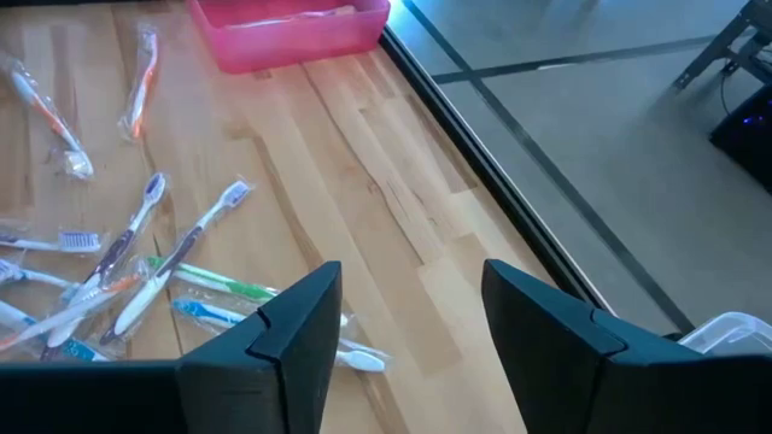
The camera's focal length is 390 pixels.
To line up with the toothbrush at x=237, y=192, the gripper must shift left.
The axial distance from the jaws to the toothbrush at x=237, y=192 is 286 millimetres.
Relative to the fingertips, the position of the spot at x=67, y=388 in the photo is lower.
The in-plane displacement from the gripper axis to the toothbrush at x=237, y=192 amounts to 161 millimetres to the left and 65 millimetres down.
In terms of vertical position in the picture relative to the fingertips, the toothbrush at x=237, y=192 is further up.
